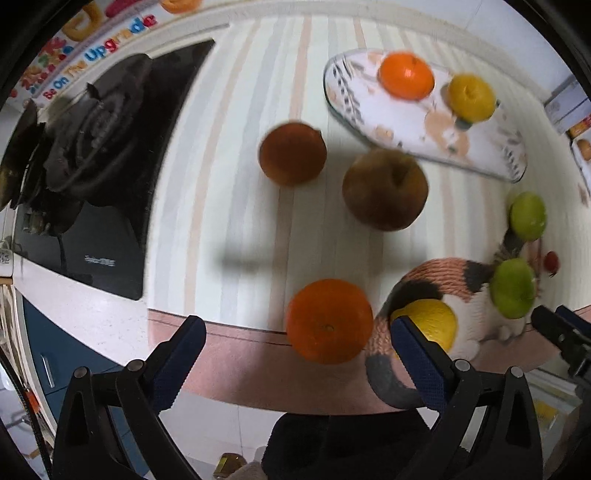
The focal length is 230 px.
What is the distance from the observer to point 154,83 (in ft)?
0.733

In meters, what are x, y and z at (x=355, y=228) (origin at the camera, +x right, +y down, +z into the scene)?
(0.050, -0.020, 0.191)

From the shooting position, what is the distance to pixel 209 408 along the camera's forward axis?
3.002 feet

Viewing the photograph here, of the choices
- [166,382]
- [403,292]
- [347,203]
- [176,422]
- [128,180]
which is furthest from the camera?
[176,422]

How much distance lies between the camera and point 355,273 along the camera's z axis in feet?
0.615

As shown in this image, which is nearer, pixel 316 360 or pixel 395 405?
pixel 316 360

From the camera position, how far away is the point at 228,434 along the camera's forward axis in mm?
910

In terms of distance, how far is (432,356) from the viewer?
6.8 cm

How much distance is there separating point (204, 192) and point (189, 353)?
16.3 centimetres

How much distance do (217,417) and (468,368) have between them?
1300 mm

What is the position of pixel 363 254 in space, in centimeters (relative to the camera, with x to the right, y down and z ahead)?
(5.7, 0.3, 18.8)

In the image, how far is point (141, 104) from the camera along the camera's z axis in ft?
0.719

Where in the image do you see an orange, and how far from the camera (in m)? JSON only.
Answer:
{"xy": [330, 320], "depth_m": 0.143}

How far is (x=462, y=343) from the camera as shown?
0.173 metres

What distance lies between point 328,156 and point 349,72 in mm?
116

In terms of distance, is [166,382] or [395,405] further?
[395,405]

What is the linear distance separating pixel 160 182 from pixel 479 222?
0.347 metres

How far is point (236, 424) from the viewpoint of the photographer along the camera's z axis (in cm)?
90.8
